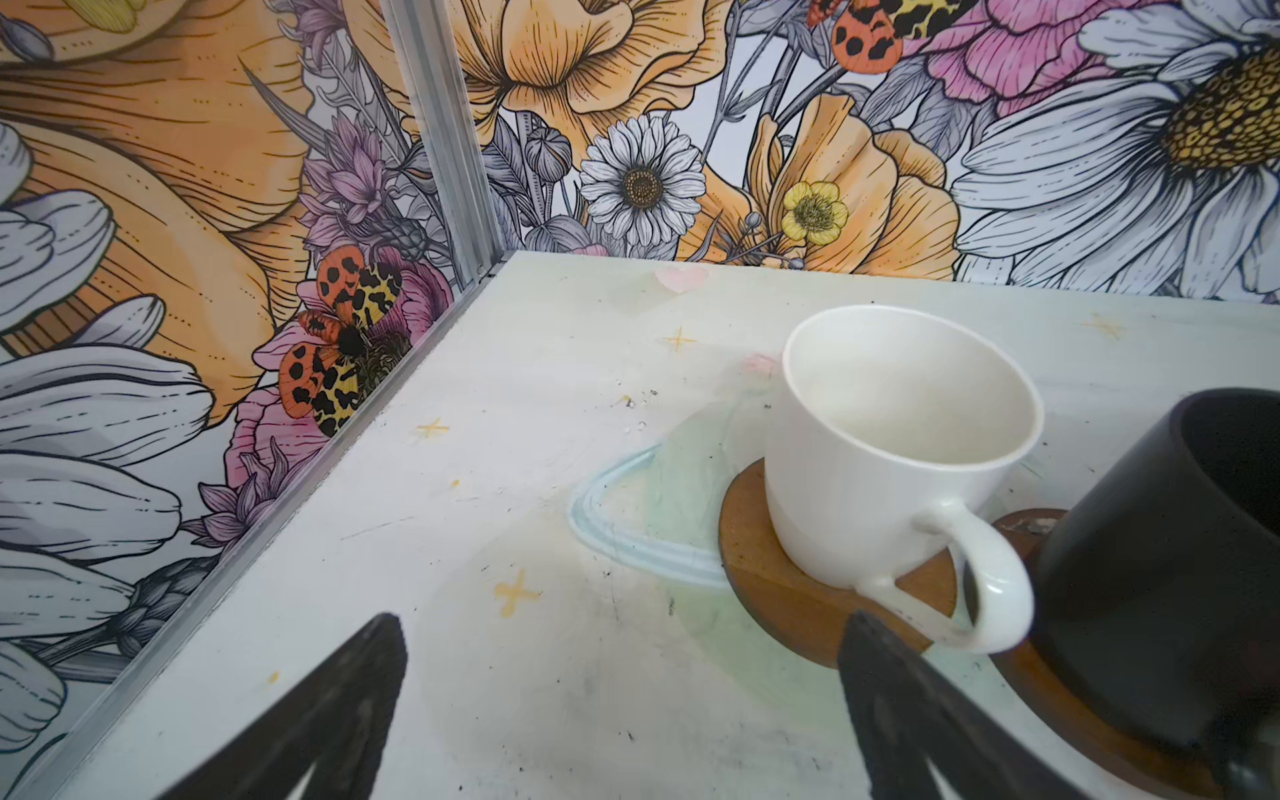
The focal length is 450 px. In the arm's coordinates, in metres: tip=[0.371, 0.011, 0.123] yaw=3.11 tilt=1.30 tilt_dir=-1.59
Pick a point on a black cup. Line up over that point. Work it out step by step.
Black cup: pixel (1157, 565)
Spot straight below the gripper: (646, 763)
Gap right in the picture ≈ 0.163 m
Gap up in the picture ≈ 0.032 m
Picture right, in the arm's axes = (cos(yaw), sin(yaw)) = (cos(3.11), sin(3.11)) = (-1.000, 0.032)
Picture up, in the arm's axes = (-sin(yaw), cos(yaw)) = (-0.032, -1.000)
Move = gap right × picture right + gap up × picture up = 0.163 × (-1.000, 0.032) + 0.032 × (-0.032, -1.000) = (-0.164, -0.027) m
New position = tip + move = (0.371, 0.011) + (-0.164, -0.027) = (0.207, -0.016) m
Length of the move = √((-0.164)² + (-0.027)²) = 0.166 m
Lined up to begin with (within 0.02 m)? 0.166 ≥ 0.02, so no
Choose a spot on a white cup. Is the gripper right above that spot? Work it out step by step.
White cup: pixel (909, 412)
Spot straight below the gripper: (646, 763)
Gap right in the picture ≈ 0.119 m
Gap up in the picture ≈ 0.100 m
Picture right, in the arm's axes = (cos(yaw), sin(yaw)) = (cos(3.11), sin(3.11)) = (-1.000, 0.032)
Picture up, in the arm's axes = (-sin(yaw), cos(yaw)) = (-0.032, -1.000)
Move = gap right × picture right + gap up × picture up = 0.119 × (-1.000, 0.032) + 0.100 × (-0.032, -1.000) = (-0.122, -0.096) m
New position = tip + move = (0.371, 0.011) + (-0.122, -0.096) = (0.249, -0.085) m
Length of the move = √((-0.122)² + (-0.096)²) = 0.155 m
Lined up (within 0.02 m)? 0.155 ≥ 0.02, so no
